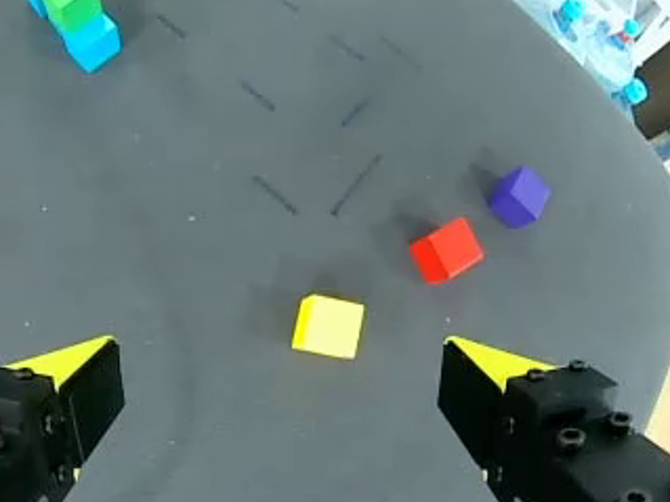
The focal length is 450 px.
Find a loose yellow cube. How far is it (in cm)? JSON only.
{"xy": [326, 322], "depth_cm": 23.2}
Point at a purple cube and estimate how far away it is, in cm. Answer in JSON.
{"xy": [515, 198], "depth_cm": 28.4}
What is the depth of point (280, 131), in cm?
29.8
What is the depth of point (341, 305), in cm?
23.7
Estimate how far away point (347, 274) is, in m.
0.275
